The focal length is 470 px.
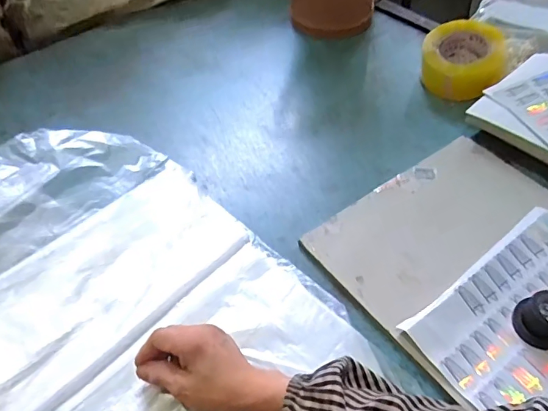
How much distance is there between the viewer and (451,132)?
65.7cm

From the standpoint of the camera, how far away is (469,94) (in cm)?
72.9

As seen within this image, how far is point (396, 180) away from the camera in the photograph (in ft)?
1.975

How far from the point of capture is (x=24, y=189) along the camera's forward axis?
23.24 inches

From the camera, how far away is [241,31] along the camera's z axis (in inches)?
34.43

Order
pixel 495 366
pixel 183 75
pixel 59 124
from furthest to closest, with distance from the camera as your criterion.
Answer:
pixel 183 75
pixel 59 124
pixel 495 366

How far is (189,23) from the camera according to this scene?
902mm

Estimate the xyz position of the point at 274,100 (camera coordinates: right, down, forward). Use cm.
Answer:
(0.3, -16.1, 74.0)

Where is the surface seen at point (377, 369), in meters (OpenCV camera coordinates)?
(0.104, 0.164, 0.450)

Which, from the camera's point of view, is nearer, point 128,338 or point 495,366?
point 495,366

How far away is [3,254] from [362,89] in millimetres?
535

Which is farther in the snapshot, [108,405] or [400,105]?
[400,105]

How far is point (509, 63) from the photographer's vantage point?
0.695 meters

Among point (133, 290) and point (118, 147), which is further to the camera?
point (118, 147)

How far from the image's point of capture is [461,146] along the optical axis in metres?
0.629

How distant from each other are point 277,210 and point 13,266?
304 millimetres

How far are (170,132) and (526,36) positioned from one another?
1.871ft

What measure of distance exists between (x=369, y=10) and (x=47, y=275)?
2.130 ft

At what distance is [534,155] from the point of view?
573mm

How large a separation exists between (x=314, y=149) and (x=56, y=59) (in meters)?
0.471

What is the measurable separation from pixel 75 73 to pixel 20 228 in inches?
13.15

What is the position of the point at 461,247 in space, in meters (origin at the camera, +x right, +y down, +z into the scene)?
(0.220, 0.049, 0.528)

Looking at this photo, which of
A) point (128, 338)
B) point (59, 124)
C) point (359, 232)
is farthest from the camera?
point (59, 124)
